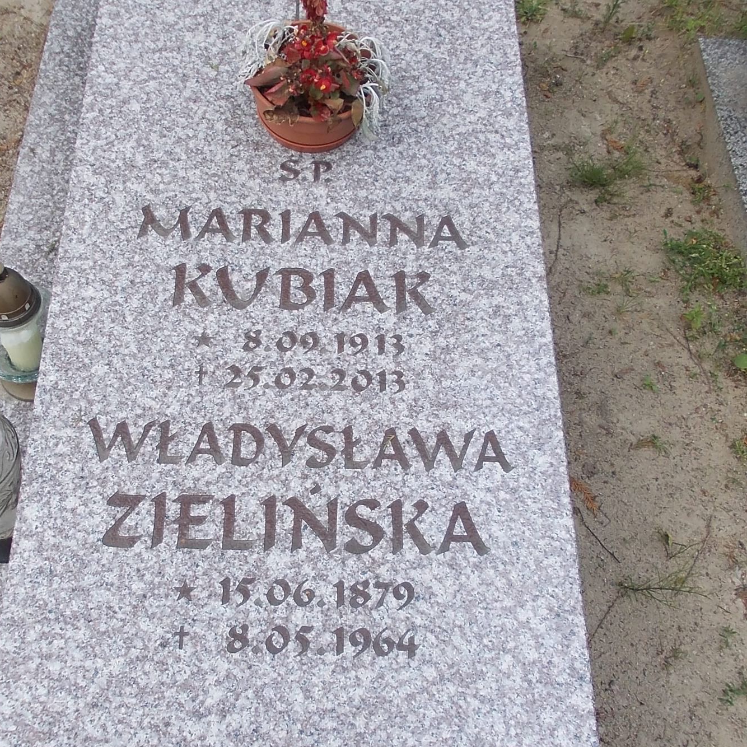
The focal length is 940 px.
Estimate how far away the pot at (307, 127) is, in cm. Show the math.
Edges: (255, 106), (355, 132)
Real size ≈ 14.9 cm
Size in the image = √((355 − 255)² + (132 − 106)²) = 103 px
Distance = focal length × real size ÷ size in the image = 940 × 14.9 ÷ 103 = 136.0 cm
